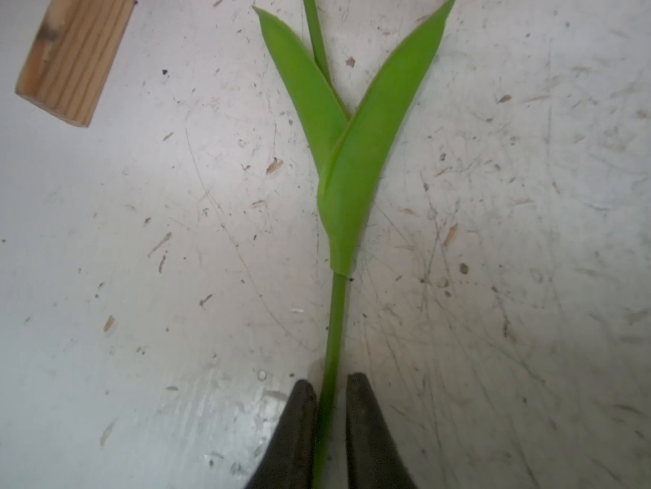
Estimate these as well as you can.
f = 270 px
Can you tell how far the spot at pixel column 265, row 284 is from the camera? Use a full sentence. The image puts the spot at pixel column 265, row 284 at a depth of 109mm.
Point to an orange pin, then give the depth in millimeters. There isn't an orange pin in this view.
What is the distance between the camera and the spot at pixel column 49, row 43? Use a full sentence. Seen from the camera, the spot at pixel column 49, row 43 lies at a depth of 119mm.
